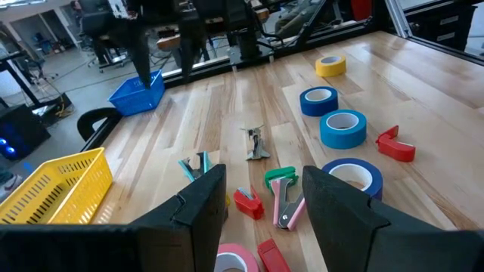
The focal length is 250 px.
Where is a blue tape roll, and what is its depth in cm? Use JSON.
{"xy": [342, 123], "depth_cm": 34.6}
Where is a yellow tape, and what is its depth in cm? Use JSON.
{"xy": [331, 63], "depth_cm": 50.6}
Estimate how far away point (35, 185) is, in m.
0.37
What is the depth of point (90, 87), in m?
4.20
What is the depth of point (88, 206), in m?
0.33
